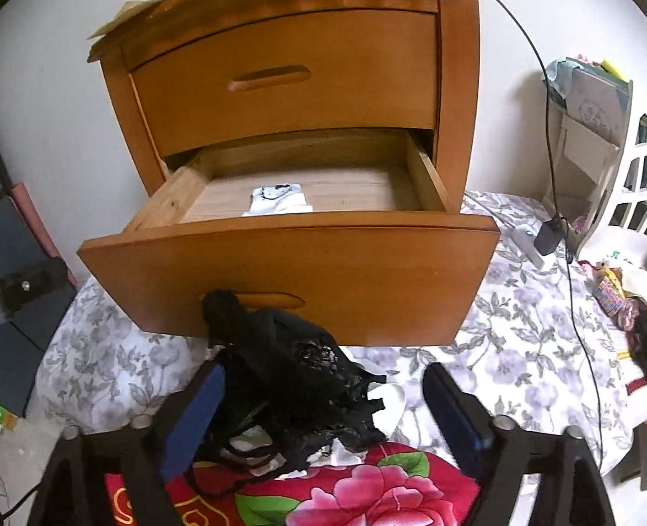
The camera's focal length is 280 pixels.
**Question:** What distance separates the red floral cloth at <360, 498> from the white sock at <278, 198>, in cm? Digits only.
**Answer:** 34.9

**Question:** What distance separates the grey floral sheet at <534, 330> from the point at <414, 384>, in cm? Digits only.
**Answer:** 24.3

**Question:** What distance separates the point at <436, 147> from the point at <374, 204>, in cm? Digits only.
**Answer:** 11.2

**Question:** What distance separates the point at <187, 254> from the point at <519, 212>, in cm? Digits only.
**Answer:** 74.8

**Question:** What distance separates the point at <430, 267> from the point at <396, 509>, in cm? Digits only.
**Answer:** 17.4

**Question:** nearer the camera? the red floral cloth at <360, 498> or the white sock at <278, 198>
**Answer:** red floral cloth

